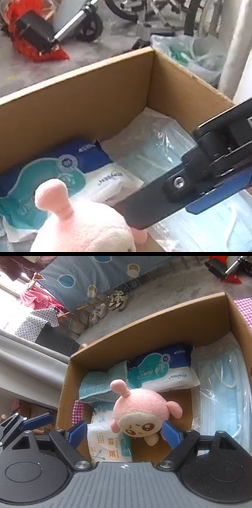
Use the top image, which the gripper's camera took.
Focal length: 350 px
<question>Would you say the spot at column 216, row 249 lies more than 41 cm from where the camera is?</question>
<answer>nope</answer>
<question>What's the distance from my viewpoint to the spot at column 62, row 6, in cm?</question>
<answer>It's about 105.0 cm away.</answer>
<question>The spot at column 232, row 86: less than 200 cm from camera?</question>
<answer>yep</answer>
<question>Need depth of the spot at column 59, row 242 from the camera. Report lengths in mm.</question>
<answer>219 mm.</answer>
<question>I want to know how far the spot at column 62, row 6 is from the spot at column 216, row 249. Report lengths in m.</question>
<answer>About 0.939 m apart.</answer>
